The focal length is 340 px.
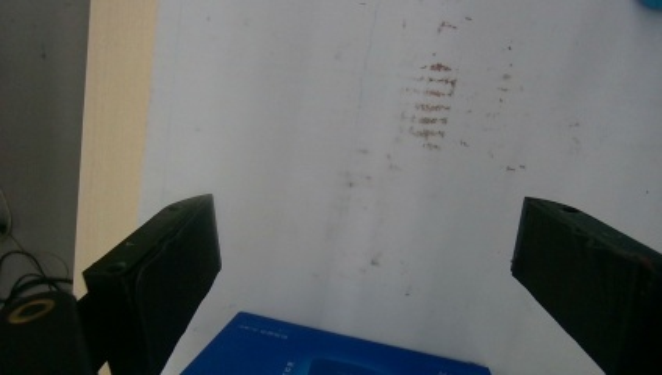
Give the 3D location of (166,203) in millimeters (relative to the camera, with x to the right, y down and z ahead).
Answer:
(-167, 16, 342)

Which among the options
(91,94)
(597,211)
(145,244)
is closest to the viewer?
(145,244)

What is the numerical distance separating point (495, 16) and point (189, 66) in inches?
10.74

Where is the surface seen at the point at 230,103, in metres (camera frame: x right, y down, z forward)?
(-0.095, -0.079, 0.318)

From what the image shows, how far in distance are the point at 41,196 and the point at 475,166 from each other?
5.048 feet

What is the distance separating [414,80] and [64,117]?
1.372 metres

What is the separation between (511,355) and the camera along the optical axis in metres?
0.308

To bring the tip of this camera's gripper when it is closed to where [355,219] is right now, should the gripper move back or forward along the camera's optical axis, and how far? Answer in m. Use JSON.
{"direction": "forward", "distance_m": 0.199}

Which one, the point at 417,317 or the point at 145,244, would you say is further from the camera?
the point at 417,317

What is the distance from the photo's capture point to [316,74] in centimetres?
30.2

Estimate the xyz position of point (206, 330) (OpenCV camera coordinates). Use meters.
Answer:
(-0.130, 0.149, 0.353)

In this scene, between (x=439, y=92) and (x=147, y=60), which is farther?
(x=147, y=60)

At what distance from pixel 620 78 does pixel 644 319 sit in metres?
0.290

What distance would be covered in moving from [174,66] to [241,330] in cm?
25.7

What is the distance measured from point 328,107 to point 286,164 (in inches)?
2.58

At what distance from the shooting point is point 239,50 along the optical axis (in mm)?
310

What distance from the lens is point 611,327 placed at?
0.202 feet

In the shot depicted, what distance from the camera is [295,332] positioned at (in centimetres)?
32.4

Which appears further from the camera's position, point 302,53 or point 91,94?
point 91,94

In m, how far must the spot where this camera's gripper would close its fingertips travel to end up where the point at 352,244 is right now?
0.208

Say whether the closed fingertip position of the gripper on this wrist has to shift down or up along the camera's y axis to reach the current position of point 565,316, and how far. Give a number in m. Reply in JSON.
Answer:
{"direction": "down", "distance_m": 0.020}

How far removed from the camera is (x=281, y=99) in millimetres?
309

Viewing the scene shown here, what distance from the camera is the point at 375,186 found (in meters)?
0.306

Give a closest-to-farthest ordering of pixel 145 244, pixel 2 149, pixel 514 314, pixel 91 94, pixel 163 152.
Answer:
1. pixel 145 244
2. pixel 514 314
3. pixel 163 152
4. pixel 91 94
5. pixel 2 149

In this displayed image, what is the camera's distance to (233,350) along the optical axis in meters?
0.288

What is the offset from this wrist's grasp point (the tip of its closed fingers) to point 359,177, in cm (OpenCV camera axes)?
(1.6, -1.7, 19.3)

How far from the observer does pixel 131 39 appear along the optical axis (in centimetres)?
33.9
